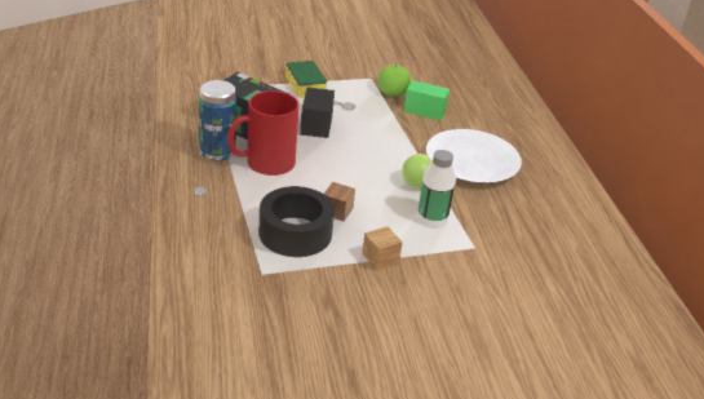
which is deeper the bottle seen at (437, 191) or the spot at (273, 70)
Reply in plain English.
Looking at the bottle seen at (437, 191) and the spot at (273, 70), the one further back is the spot at (273, 70).
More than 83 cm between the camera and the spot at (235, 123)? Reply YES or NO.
YES
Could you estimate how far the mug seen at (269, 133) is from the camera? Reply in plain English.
From the viewpoint of this photo, the mug seen at (269, 133) is 137 cm away.
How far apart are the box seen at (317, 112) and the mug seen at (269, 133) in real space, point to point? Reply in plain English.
As the crow flies, the box seen at (317, 112) to the mug seen at (269, 133) is 15 cm.
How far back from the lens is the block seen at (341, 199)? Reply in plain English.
Seen from the camera, the block seen at (341, 199) lies at a depth of 132 cm.
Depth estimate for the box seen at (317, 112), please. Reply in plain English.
The box seen at (317, 112) is at a depth of 149 cm.
